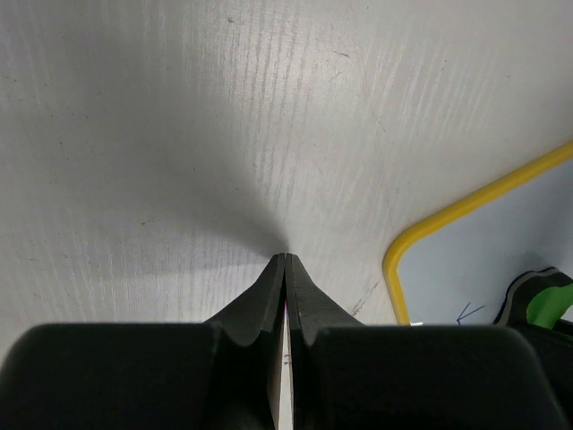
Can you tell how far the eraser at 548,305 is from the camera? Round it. 8 inches
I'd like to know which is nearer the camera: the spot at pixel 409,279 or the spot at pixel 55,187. the spot at pixel 55,187
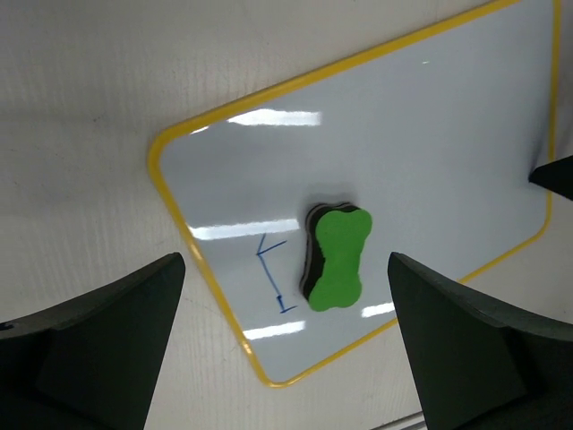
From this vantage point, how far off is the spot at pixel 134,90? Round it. 7 inches
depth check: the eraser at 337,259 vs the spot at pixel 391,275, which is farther the eraser at 337,259
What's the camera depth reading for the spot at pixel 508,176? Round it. 11 inches
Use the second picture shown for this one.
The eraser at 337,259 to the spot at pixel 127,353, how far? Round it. 6 inches
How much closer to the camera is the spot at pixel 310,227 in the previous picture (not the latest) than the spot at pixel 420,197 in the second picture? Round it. 4 inches
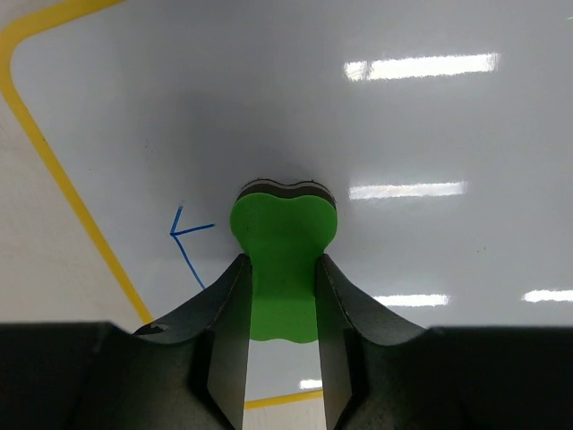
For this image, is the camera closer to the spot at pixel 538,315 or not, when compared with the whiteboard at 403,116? no
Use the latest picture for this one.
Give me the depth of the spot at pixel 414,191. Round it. 5 inches
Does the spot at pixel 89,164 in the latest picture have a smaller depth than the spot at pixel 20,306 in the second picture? yes
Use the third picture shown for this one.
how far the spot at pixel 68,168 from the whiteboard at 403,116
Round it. 5 inches
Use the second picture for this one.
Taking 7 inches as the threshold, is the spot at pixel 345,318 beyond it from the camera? yes
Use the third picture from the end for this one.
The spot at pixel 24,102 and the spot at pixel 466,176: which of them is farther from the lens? the spot at pixel 466,176
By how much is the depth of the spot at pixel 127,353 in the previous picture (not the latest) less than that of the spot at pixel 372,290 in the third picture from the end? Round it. 3 inches
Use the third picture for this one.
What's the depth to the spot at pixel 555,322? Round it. 6 inches
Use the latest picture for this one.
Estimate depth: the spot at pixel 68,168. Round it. 6 inches
